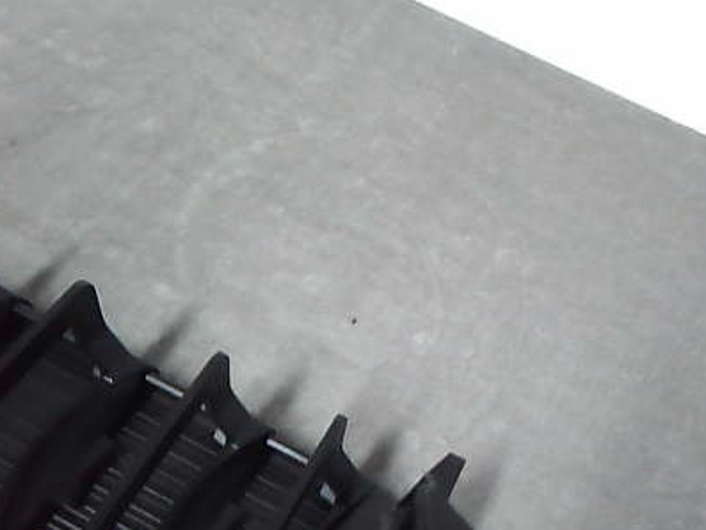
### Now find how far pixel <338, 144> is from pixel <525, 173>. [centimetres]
Roughly 12.7 centimetres in a straight line.

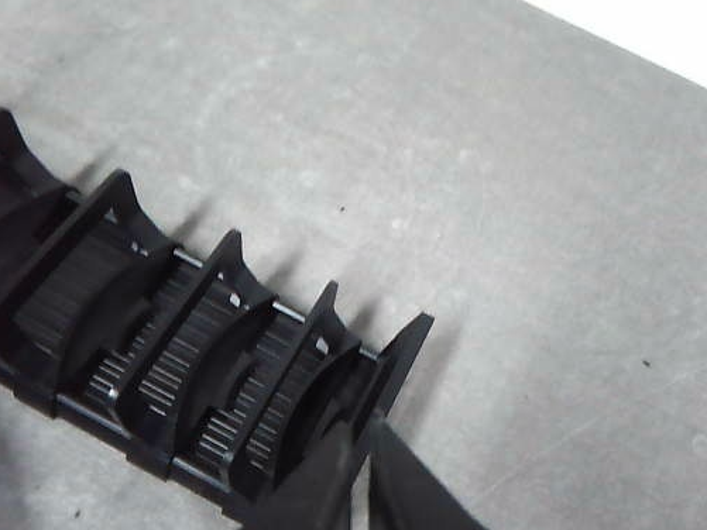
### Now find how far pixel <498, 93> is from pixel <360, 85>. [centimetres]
Roughly 11.3 centimetres in a straight line.

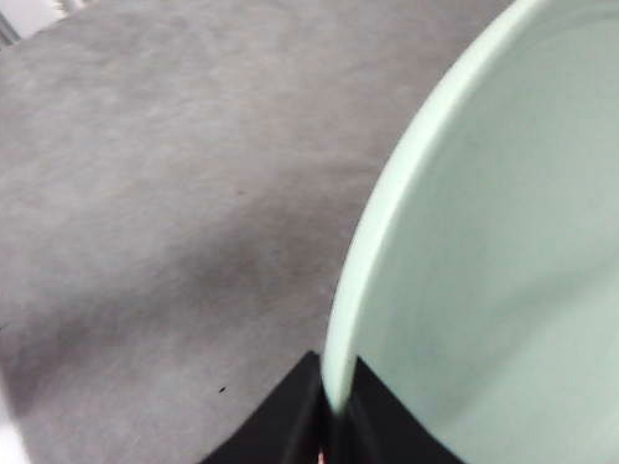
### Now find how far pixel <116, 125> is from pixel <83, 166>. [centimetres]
Roughly 5.4 centimetres in a straight line.

